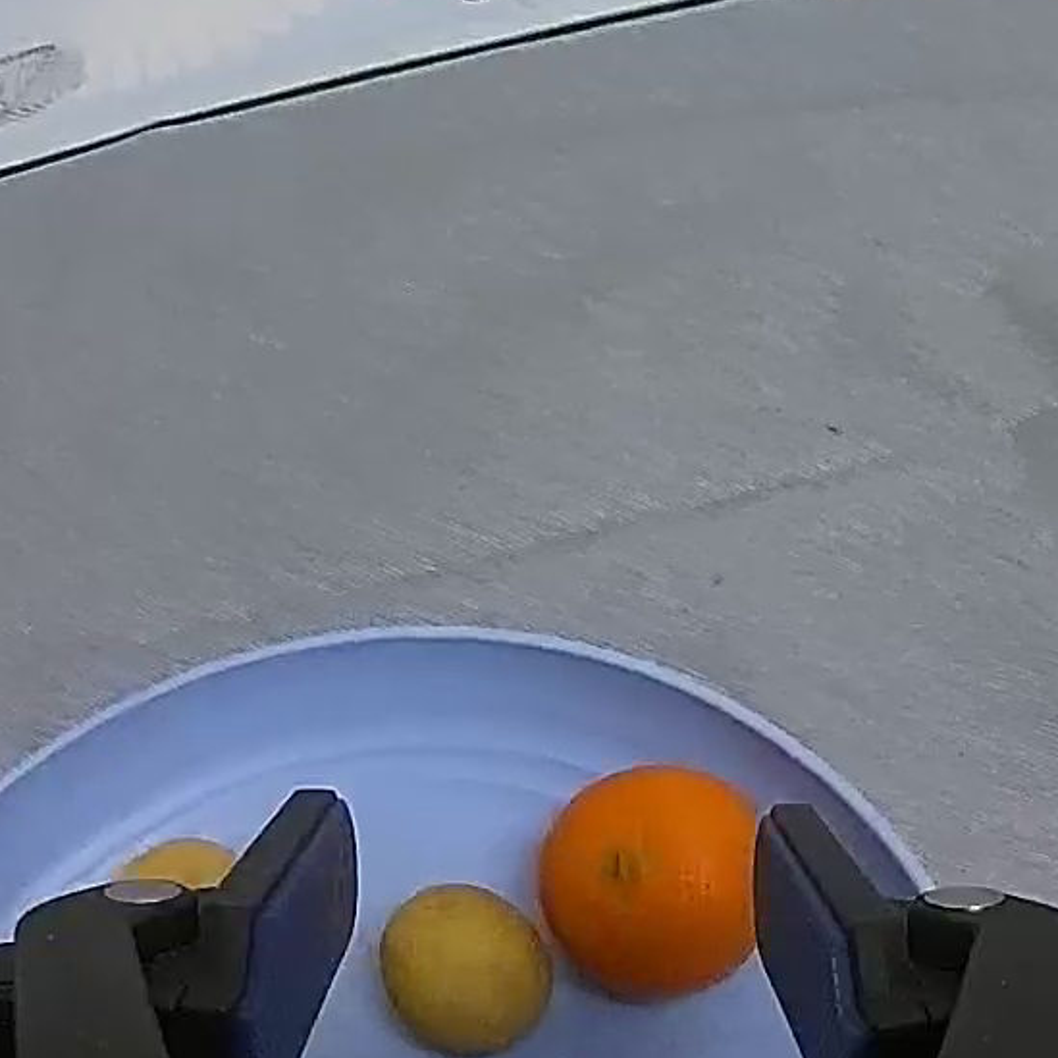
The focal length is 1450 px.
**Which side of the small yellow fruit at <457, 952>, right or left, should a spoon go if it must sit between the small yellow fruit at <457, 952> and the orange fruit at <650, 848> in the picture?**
right

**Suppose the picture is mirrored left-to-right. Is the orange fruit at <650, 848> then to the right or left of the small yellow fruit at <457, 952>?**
left

